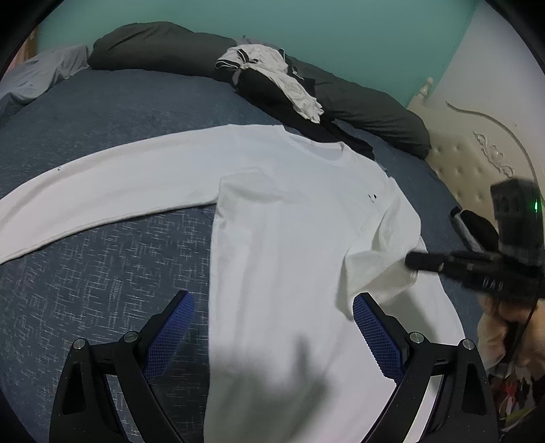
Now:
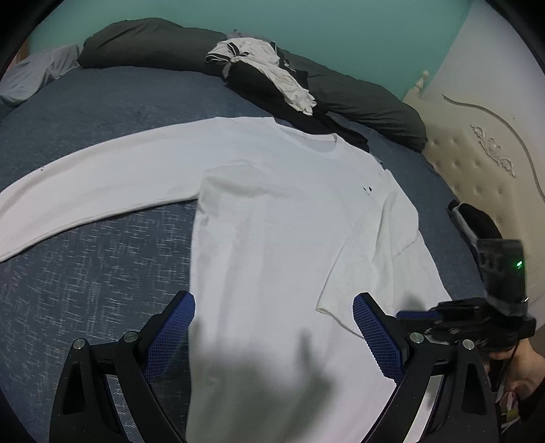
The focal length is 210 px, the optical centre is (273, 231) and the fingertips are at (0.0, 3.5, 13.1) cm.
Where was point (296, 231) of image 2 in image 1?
[306, 236]
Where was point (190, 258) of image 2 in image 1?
[209, 259]
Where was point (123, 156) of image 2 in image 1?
[141, 160]
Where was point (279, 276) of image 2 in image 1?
[290, 278]
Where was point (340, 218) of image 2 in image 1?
[346, 224]
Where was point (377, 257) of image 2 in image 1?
[381, 261]
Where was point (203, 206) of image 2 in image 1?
[221, 210]
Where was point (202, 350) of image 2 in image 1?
[221, 349]
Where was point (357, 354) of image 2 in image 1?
[359, 353]
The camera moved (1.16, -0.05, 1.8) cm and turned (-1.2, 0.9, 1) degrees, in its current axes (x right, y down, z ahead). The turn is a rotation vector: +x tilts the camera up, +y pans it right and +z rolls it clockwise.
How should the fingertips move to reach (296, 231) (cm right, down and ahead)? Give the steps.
Same point in image 1: (306, 236)
Lens distortion: small
With the camera's turn undone = (306, 236) rotated by (1.2, -0.9, -1) degrees = (303, 231)
Shift in x = 303 - 296 = 7 px, too small to triangulate
Depth by eye ≈ 26.3 cm
Right of the camera = (x - centre x) * depth / focal length = (296 - 273) * 26.3 / 210 = 2.9 cm
Down from the camera = (y - centre y) * depth / focal length = (231 - 231) * 26.3 / 210 = 0.0 cm
From the fingertips = (right, down, depth) - fingertips = (2.9, 0.0, 26.3) - (0.0, 3.5, 13.1) = (2.9, -3.5, 13.2) cm
If I closed now, would that point be between the fingertips? no
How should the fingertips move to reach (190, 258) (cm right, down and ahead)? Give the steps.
Same point in image 1: (209, 259)
Lens distortion: too large to triangulate
Depth by eye ≈ 19.0 cm
Right of the camera ≈ -8.0 cm
Down from the camera ≈ 2.6 cm
From the fingertips = (right, down, depth) - fingertips = (-8.0, 2.6, 19.0) - (0.0, 3.5, 13.1) = (-8.0, -0.9, 5.9) cm
If I closed now, would that point be between the fingertips? no
